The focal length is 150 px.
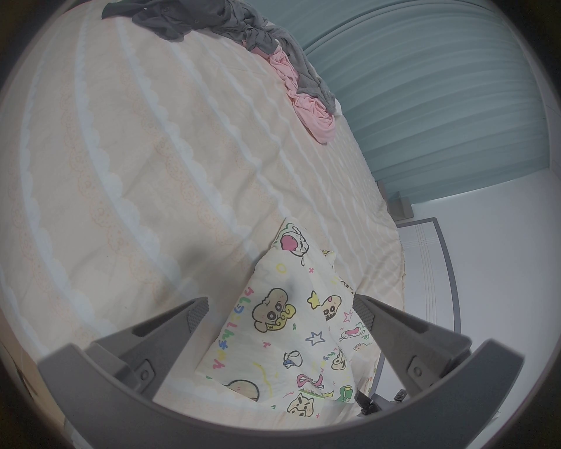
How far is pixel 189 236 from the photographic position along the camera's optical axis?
0.417 ft

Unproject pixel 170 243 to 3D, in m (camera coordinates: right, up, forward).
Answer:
(-0.095, -0.017, 0.113)

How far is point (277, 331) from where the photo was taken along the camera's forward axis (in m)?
0.130

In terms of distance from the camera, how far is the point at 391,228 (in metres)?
0.739

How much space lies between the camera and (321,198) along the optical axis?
1.042ft

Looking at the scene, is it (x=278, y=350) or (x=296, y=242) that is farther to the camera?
(x=296, y=242)

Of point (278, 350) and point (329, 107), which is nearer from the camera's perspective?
point (278, 350)

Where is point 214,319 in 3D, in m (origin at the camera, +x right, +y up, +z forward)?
(-0.062, -0.089, 0.120)

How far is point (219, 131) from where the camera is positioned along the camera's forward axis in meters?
0.167

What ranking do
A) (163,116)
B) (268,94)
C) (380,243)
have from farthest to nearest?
(380,243) → (268,94) → (163,116)

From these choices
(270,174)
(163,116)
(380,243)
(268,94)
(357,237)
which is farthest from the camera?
(380,243)

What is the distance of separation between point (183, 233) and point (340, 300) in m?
0.229

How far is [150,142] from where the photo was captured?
0.108m

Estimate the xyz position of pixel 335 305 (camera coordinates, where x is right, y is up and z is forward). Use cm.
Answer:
(8.3, -12.1, 20.2)

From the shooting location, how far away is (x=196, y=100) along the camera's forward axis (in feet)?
0.480

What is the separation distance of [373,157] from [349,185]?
106.6cm

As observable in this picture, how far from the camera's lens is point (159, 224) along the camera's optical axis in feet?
0.358

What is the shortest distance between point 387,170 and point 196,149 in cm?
167.0

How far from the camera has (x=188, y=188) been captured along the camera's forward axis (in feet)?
0.435

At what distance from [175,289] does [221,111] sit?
0.223 metres

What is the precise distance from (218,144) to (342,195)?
1.167ft

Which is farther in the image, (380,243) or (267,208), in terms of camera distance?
(380,243)

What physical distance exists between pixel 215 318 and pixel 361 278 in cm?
43.1
